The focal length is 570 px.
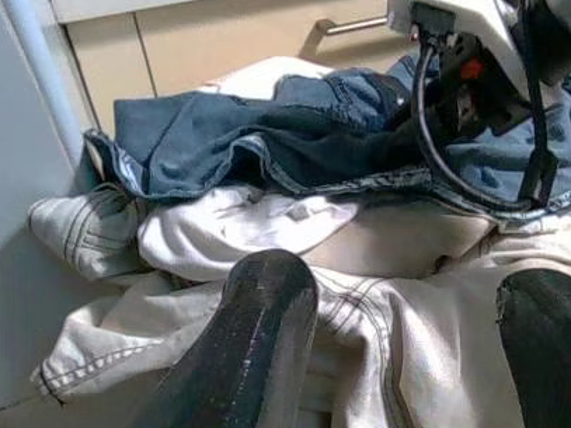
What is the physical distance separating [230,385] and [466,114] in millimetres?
271

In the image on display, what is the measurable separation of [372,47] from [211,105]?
0.40 metres

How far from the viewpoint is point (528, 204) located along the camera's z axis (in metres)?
0.30

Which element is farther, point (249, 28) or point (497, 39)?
point (249, 28)

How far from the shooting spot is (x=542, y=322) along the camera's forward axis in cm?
8.0

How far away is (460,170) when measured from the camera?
1.139 ft

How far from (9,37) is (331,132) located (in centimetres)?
17.3

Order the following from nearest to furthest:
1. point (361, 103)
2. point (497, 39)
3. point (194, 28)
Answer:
1. point (497, 39)
2. point (361, 103)
3. point (194, 28)

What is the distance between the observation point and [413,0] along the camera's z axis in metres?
0.27

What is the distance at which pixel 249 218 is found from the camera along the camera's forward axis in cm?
31.3

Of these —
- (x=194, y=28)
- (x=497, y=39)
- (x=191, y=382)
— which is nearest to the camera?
(x=191, y=382)

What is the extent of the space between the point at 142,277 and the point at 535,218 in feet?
0.78

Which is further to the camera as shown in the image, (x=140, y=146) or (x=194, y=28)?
(x=194, y=28)

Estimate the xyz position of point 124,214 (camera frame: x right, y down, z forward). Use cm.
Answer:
(-8.6, 0.0, 32.0)

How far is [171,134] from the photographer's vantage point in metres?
0.33

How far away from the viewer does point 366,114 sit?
384 mm

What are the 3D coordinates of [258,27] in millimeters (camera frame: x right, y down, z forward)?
(-26, -193, 606)

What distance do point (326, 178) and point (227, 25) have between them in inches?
12.13

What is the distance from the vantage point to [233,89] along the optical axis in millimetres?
470

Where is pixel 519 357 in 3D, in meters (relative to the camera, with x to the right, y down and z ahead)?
(0.039, 0.024, 0.091)

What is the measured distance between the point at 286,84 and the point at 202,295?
18.8cm

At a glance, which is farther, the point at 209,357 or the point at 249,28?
the point at 249,28

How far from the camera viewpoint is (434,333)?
28.5 centimetres
